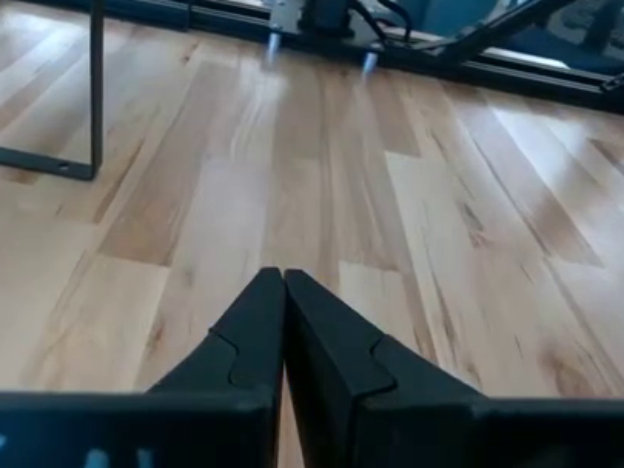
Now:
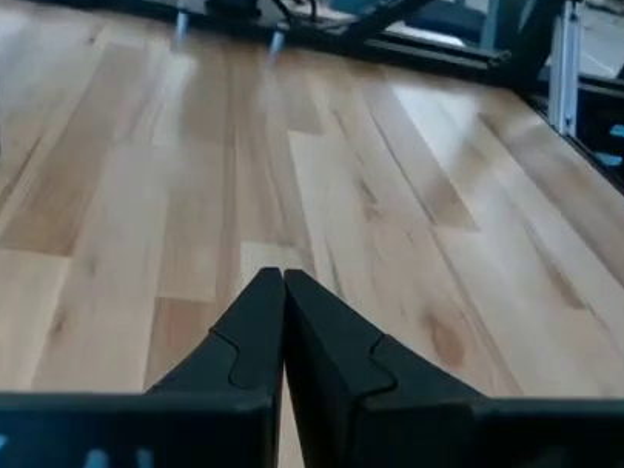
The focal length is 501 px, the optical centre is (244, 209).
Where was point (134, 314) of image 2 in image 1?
hidden
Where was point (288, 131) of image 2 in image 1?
[385, 152]
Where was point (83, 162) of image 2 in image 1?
[180, 174]
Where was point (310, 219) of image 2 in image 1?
[412, 243]
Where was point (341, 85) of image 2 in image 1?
[438, 107]
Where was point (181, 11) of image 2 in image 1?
[273, 31]
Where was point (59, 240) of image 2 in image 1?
[157, 250]
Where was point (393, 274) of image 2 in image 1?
[507, 308]
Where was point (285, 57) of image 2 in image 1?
[378, 78]
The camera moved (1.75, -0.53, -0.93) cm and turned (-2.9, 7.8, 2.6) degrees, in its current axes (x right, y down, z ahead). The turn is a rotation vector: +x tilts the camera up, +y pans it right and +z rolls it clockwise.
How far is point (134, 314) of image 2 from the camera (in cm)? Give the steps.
Match in image 1: hidden, so can't triangulate
Estimated depth ≈ 23.3 cm
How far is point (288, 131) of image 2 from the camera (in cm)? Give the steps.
Match in image 1: (385, 152)
Lens distortion: small
Without the rotation = (385, 152) rotated by (2.9, -7.8, -2.6) degrees = (311, 123)
Parallax in x = 311 - 288 = 23 px
Pixels from centre = 311 - 244 = 67 px
Depth = (focal length · move right - pixels from centre · move ahead) / parallax = (501 · 1.75 - 67 · (-0.93)) / 23 = (876.75 - (-62.31)) / 23 = 939.06 / 23 = 40.8 cm
